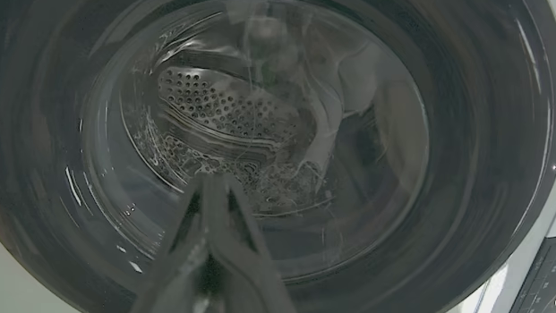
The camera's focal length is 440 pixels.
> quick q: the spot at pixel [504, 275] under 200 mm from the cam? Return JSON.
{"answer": false}
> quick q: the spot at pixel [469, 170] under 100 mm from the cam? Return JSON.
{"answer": false}
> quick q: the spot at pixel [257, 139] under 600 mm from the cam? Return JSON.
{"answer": true}
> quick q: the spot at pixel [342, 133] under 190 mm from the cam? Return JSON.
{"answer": false}
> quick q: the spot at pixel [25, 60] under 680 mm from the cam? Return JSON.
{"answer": true}
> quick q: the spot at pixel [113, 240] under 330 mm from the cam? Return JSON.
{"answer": false}
